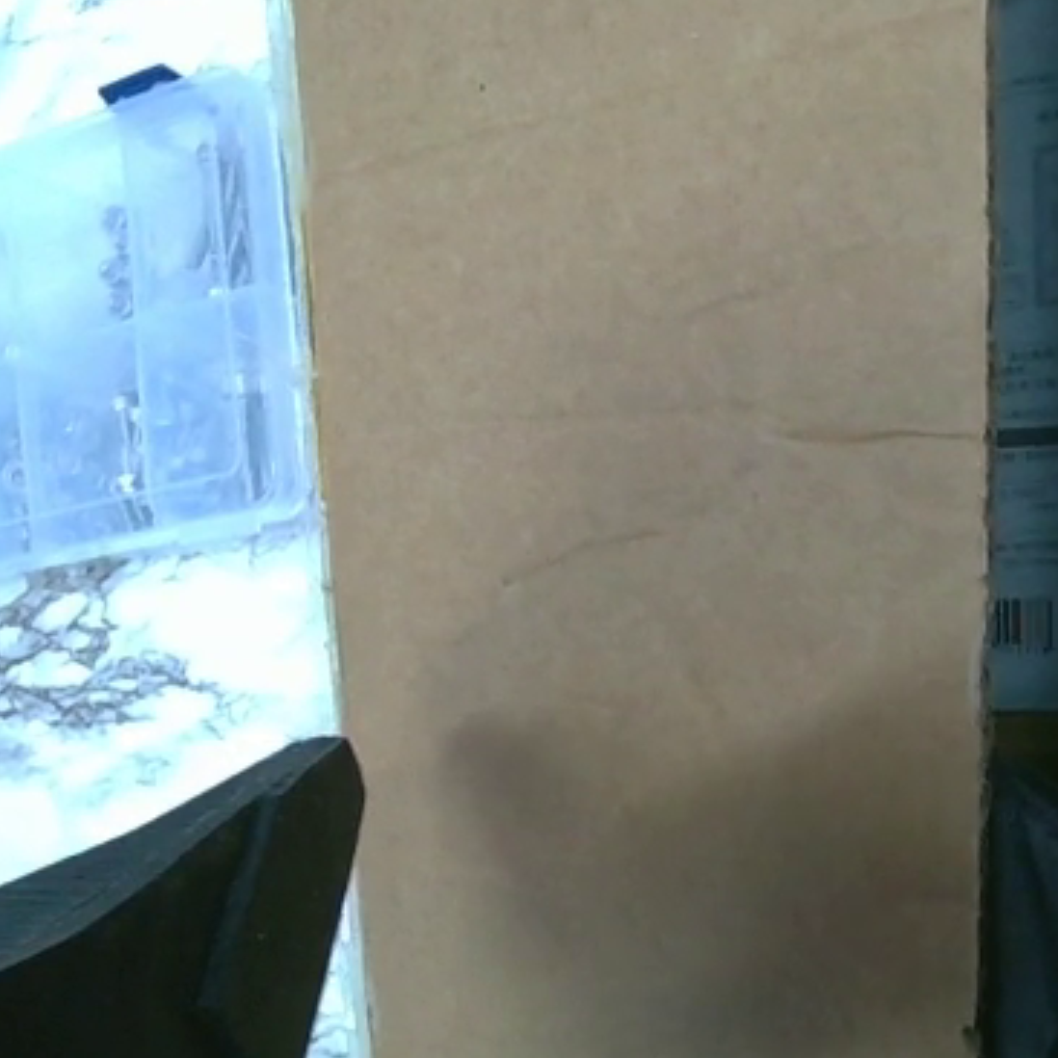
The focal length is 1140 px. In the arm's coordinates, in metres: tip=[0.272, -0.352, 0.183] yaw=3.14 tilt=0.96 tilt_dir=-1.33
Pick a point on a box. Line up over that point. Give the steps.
Box: at (47, 345)
Spot straight below the gripper: (646, 770)
Error right in the picture ≈ -0.288 m
Error up in the picture ≈ 0.130 m
Picture right, in the arm's axes = (cos(yaw), sin(yaw)) = (cos(3.14), sin(3.14)) = (-1.000, 0.002)
Picture up, in the arm's axes = (-sin(yaw), cos(yaw)) = (-0.002, -1.000)
Move = error right * picture right + error up * picture up = -0.288 * (-1.000, 0.002) + 0.130 * (-0.002, -1.000) = (0.288, -0.131) m
Target = tip + move = (0.272, -0.352) + (0.288, -0.131) = (0.560, -0.483) m
Length of the move = sqrt(0.288^2 + (-0.131)^2) = 0.316 m
Lined up to begin with (within 0.02 m)? 0.316 >= 0.02, so no
